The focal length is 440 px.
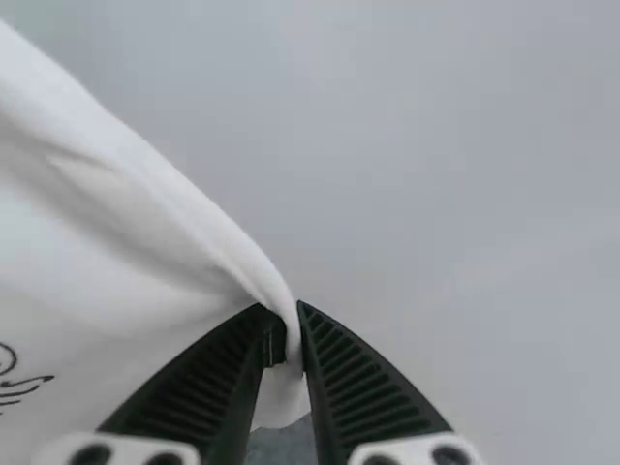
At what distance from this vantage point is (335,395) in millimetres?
92

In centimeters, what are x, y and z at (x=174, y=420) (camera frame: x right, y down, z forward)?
(-2.7, 3.5, 8.3)

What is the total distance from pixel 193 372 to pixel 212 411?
0.01 m

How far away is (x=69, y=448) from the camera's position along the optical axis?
69mm

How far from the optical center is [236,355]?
0.10m

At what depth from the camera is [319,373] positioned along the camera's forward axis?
9.9 cm

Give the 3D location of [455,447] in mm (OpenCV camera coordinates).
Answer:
(23, 37, 75)

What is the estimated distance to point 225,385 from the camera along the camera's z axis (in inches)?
3.68

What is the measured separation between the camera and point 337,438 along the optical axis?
0.08m

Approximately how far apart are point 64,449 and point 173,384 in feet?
0.08

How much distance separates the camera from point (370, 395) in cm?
9.2

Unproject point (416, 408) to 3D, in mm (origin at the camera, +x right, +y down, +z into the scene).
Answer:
(20, 36, 89)

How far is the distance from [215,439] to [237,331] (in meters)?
0.03

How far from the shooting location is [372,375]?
0.318ft

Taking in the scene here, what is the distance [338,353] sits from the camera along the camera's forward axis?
104 millimetres
